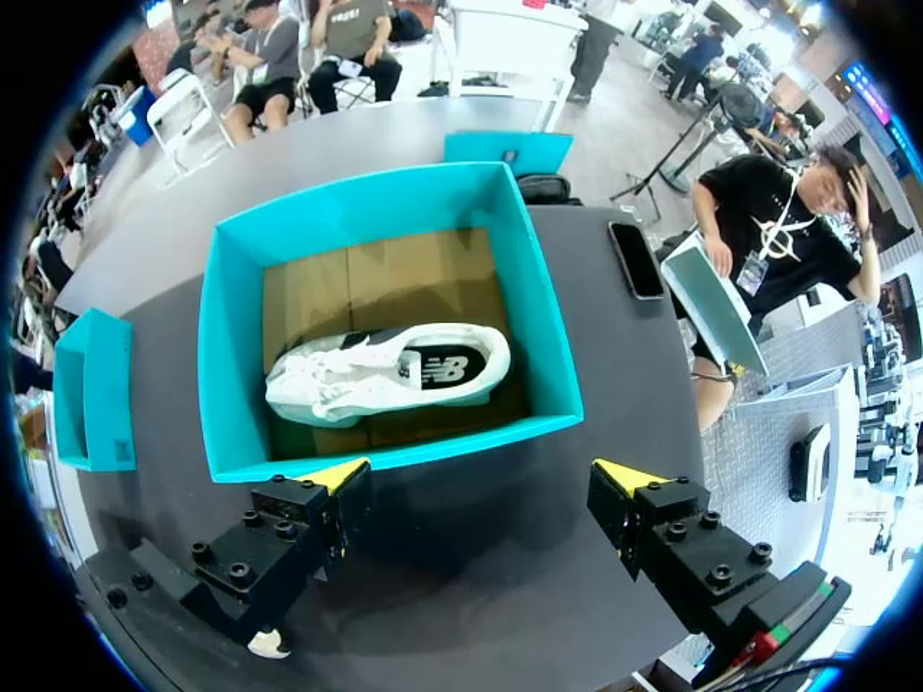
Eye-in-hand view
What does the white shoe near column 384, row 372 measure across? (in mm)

78

